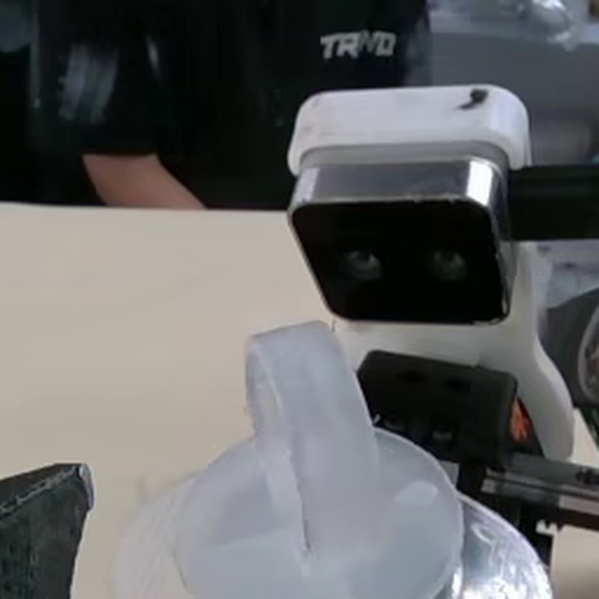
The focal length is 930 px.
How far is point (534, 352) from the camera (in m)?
0.23
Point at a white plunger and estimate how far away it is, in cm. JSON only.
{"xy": [319, 476], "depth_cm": 12.6}
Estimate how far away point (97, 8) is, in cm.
91.3
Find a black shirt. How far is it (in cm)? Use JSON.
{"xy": [228, 3], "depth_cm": 94.6}
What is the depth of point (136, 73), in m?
0.94
